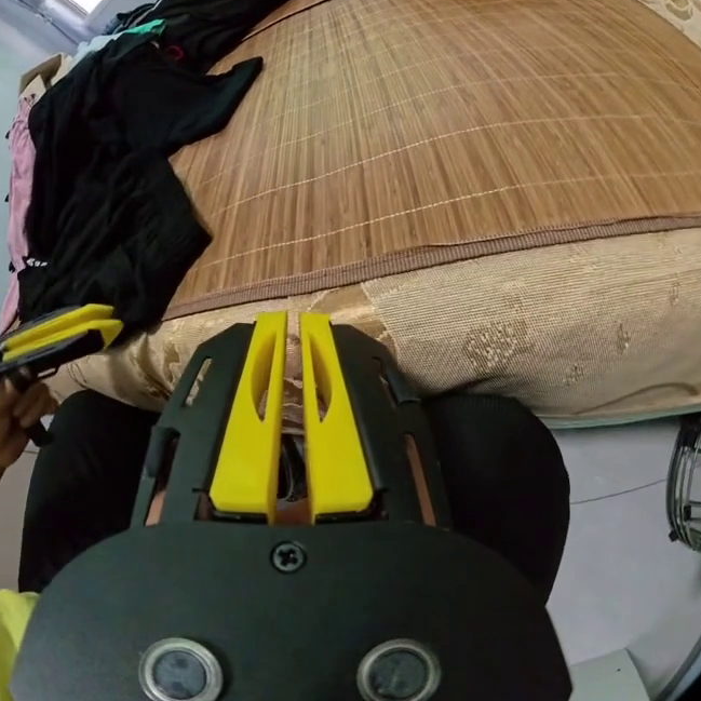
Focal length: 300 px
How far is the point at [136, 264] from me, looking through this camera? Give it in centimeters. 33.6 cm.
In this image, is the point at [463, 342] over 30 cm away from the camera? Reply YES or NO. NO
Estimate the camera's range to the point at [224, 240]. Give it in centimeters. Somewhere near 29.5 cm.
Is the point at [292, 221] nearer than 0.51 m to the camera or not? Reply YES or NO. YES
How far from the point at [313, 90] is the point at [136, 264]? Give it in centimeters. Around 36.0 cm, point to point.
